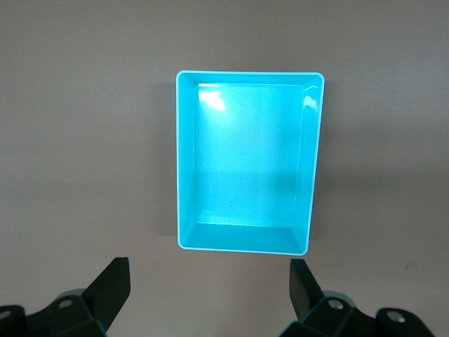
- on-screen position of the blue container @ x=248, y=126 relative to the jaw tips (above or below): Above.
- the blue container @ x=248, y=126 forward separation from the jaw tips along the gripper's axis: 40.3 cm.
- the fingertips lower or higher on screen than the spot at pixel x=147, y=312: Higher.
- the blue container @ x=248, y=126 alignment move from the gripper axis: Right by 5.4 cm, up by 12.0 cm.
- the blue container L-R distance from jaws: Right by 5.4 cm.
